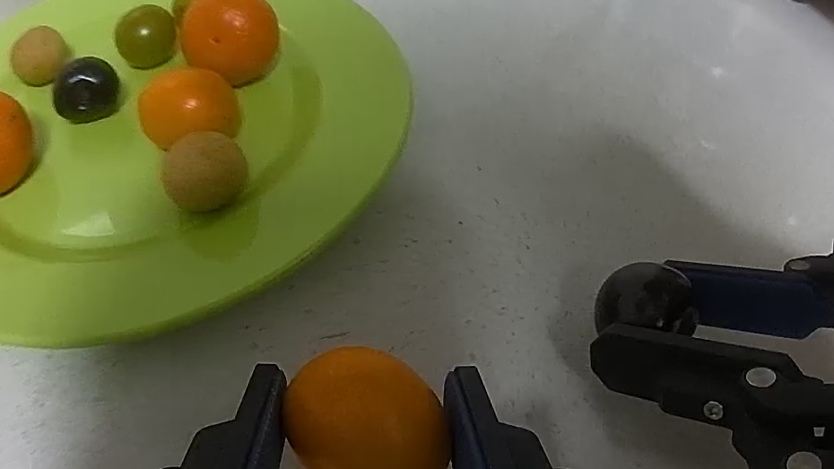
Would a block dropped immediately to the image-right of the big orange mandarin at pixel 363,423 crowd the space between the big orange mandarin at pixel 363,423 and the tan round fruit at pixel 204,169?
no
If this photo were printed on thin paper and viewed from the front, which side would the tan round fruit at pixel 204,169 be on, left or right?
left
